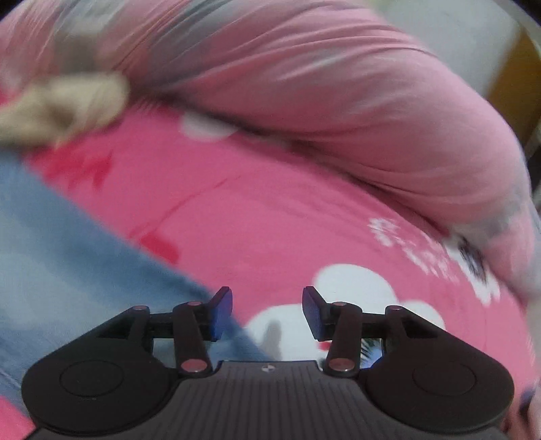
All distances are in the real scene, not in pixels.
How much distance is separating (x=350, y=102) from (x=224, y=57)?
17.9 cm

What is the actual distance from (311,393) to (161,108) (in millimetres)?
446

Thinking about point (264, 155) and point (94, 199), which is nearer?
point (94, 199)

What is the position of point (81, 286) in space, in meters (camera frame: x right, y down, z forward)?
(-0.134, 0.039, 0.142)

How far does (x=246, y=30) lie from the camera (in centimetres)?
24.8

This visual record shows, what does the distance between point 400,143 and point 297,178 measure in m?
0.16

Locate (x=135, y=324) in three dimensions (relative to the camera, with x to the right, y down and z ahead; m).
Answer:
(-0.047, 0.032, 0.077)

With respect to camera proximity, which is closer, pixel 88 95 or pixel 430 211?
pixel 88 95

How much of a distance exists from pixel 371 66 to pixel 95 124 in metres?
0.37

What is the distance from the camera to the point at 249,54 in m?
0.27

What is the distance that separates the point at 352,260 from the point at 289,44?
277mm

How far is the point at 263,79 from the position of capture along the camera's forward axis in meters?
0.29

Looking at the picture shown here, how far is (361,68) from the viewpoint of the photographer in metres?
0.25

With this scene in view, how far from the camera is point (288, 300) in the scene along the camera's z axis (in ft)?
0.70

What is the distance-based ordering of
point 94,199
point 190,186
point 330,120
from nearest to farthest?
point 94,199, point 190,186, point 330,120

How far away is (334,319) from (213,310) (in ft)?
0.16

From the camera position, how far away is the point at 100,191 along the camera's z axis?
0.22m

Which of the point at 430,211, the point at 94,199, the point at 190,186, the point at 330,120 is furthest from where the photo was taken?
the point at 430,211

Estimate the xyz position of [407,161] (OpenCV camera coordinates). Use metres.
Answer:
(0.203, -0.103, 0.318)

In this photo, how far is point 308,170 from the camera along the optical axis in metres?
0.36

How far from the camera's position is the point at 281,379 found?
4.9 centimetres

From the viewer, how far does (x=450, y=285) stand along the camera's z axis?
32.1 centimetres

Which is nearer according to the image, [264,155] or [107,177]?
[107,177]
